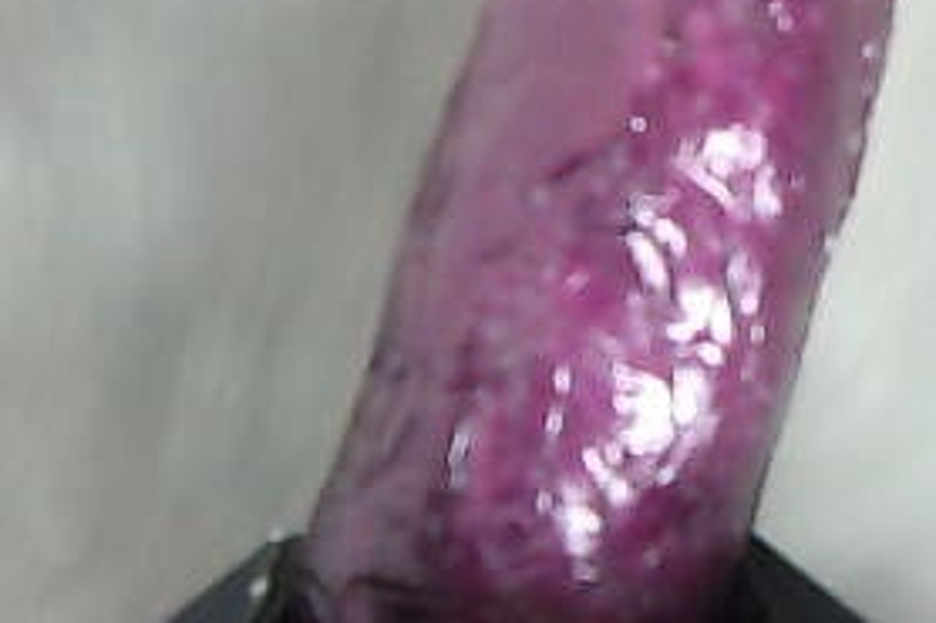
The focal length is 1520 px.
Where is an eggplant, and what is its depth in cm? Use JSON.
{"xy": [634, 341], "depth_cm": 10.0}
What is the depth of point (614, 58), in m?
0.10
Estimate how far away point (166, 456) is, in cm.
19.6
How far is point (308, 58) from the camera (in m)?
0.20
